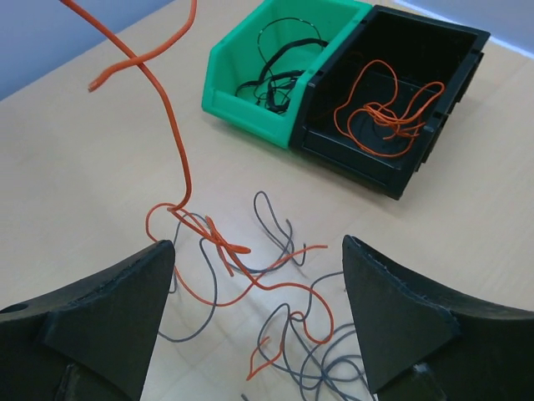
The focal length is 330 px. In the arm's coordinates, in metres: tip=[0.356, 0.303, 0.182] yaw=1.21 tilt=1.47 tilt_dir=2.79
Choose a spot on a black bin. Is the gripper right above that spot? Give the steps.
Black bin: pixel (427, 50)
Where the gripper would land: (286, 328)
Gap right in the picture ≈ 0.168 m
Gap up in the picture ≈ 0.261 m
Picture right, in the arm's axes = (cos(yaw), sin(yaw)) = (cos(1.21), sin(1.21)) = (0.353, 0.936)
Picture up, in the arm's axes = (-sin(yaw), cos(yaw)) = (-0.936, 0.353)
Move = gap right * picture right + gap up * picture up = 0.168 * (0.353, 0.936) + 0.261 * (-0.936, 0.353) = (-0.185, 0.249) m
New position = tip + move = (0.356, 0.303) + (-0.185, 0.249) = (0.171, 0.552) m
Distance to move = sqrt((-0.185)^2 + 0.249^2) = 0.310 m
Lined up (within 0.02 m)? 0.310 >= 0.02, so no
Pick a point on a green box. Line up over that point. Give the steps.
Green box: pixel (236, 63)
Where the gripper would land: (286, 328)
Gap right in the picture ≈ -0.041 m
Gap up in the picture ≈ 0.278 m
Picture right, in the arm's axes = (cos(yaw), sin(yaw)) = (cos(1.21), sin(1.21)) = (0.353, 0.936)
Picture up, in the arm's axes = (-sin(yaw), cos(yaw)) = (-0.936, 0.353)
Move = gap right * picture right + gap up * picture up = -0.041 * (0.353, 0.936) + 0.278 * (-0.936, 0.353) = (-0.275, 0.060) m
New position = tip + move = (0.356, 0.303) + (-0.275, 0.060) = (0.081, 0.363) m
Distance to move = sqrt((-0.275)^2 + 0.060^2) = 0.281 m
Lined up already (within 0.02 m)? 0.281 >= 0.02, so no
